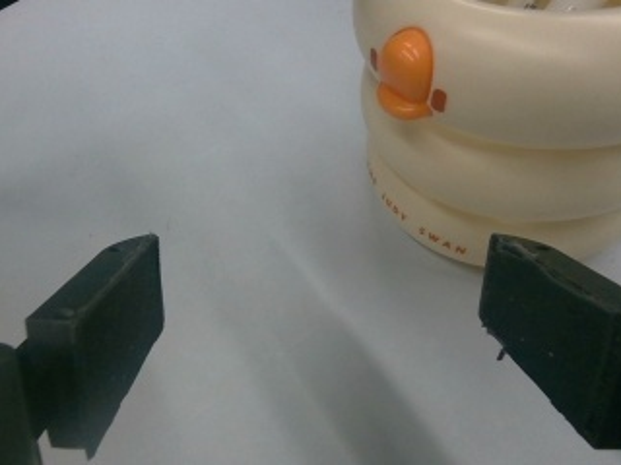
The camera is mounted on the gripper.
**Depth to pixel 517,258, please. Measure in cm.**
About 8.7 cm from the camera.

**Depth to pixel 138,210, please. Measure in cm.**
About 20.9 cm from the camera.

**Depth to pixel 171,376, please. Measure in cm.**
About 16.3 cm from the camera.

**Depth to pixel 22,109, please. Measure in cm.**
About 27.0 cm from the camera.

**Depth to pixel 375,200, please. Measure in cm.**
About 18.7 cm from the camera.

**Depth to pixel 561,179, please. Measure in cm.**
About 11.1 cm from the camera.

